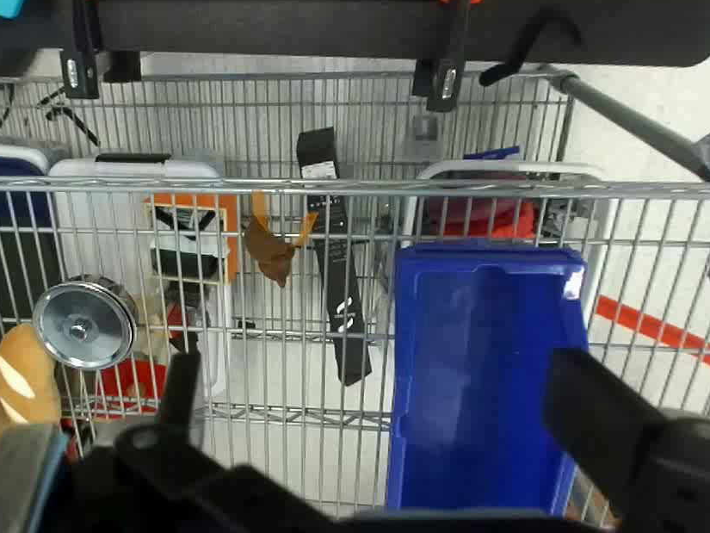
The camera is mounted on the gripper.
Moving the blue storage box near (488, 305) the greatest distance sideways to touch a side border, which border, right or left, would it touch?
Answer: left
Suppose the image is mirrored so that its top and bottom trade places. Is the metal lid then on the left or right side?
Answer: left
